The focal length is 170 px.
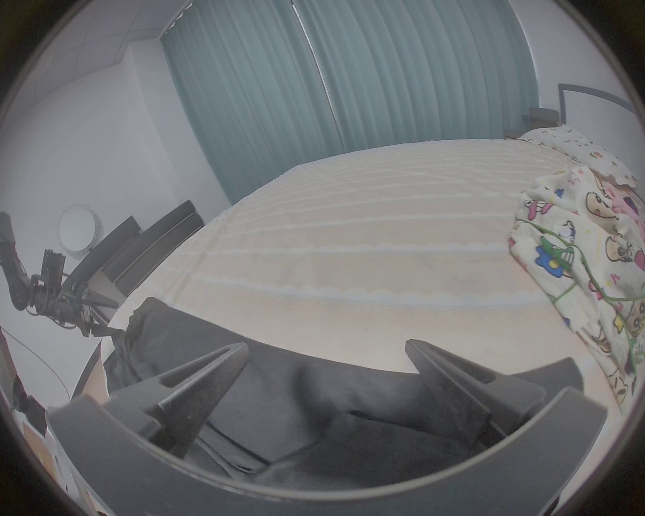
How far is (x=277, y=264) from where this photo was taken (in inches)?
10.24

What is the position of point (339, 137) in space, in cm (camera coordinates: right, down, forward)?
(14.4, -99.6, 126.7)

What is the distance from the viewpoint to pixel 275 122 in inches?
53.12

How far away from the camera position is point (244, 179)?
1904mm

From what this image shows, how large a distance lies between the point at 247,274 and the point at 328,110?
1505 mm

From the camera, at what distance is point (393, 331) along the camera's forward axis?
135 mm

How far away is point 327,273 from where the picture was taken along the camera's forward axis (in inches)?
8.40

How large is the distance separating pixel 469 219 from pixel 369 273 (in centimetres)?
17.9

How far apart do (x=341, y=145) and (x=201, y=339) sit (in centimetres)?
156.8

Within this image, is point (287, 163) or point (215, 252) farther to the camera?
point (287, 163)

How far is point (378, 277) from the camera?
18.5 centimetres

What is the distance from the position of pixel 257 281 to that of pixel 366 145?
4.728ft

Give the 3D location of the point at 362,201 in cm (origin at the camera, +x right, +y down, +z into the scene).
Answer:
(8.3, -11.7, 34.3)

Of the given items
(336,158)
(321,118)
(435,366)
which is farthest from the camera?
(321,118)

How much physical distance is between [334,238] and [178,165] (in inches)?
87.25

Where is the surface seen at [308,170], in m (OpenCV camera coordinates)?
(-0.071, -0.449, 0.834)

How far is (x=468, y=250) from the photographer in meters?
0.168

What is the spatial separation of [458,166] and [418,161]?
148 millimetres

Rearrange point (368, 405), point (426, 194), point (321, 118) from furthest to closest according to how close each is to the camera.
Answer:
point (321, 118) → point (426, 194) → point (368, 405)

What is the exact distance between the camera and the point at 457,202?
24.7cm

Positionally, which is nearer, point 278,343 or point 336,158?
point 278,343

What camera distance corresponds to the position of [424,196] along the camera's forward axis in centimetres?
29.4

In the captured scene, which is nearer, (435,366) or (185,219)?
(435,366)
